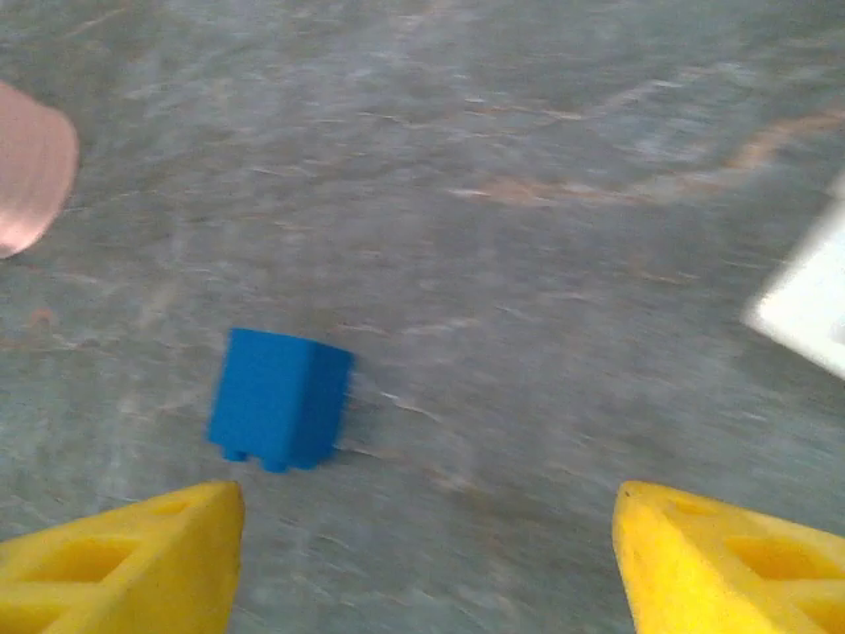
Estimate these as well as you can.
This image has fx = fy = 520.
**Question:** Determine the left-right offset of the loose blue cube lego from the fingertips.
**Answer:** Left by 4.6 cm

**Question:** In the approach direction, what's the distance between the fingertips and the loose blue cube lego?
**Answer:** 6.5 cm

